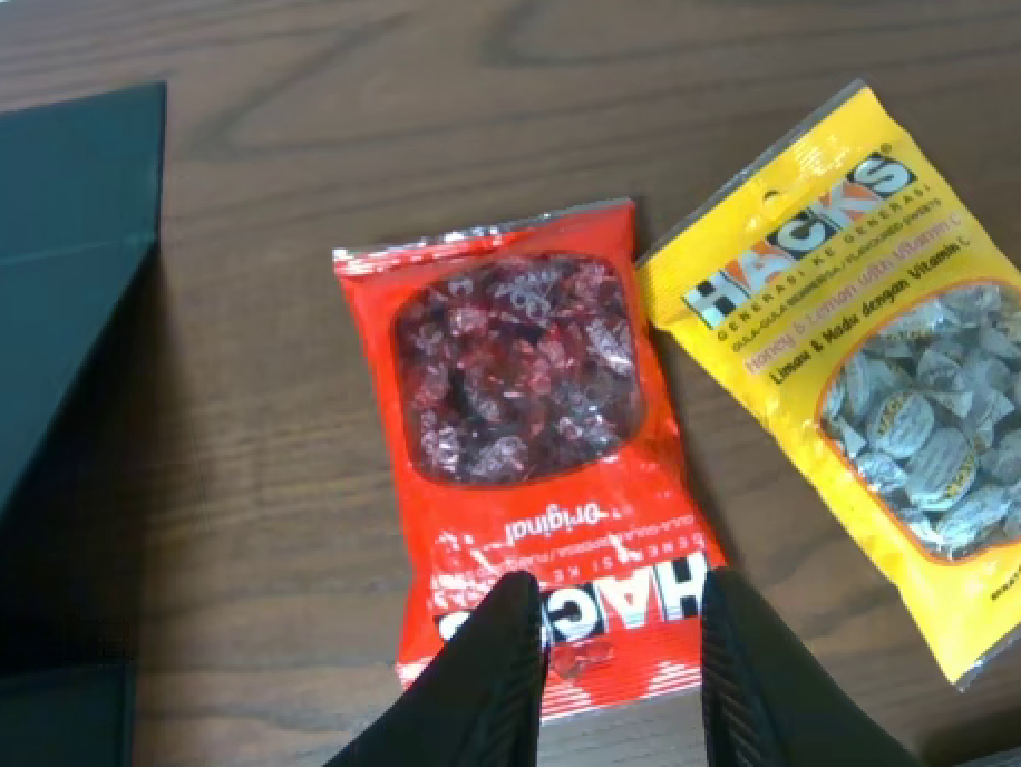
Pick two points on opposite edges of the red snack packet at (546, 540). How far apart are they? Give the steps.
Physical span ≈ 16.4 cm
Edge pixels: (491, 227), (577, 710)
Apparent span = sqrt((577 - 491)^2 + (710 - 227)^2) = 491 px
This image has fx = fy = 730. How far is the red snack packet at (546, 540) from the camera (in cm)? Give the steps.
Distance = focal length * physical span / apparent span = 730 * 16.4 / 491 = 24.4 cm
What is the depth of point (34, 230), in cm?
30.9
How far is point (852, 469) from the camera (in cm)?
22.4
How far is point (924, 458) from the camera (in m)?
0.222
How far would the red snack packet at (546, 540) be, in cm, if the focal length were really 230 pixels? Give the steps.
Distance = focal length * physical span / apparent span = 230 * 16.4 / 491 = 7.7 cm
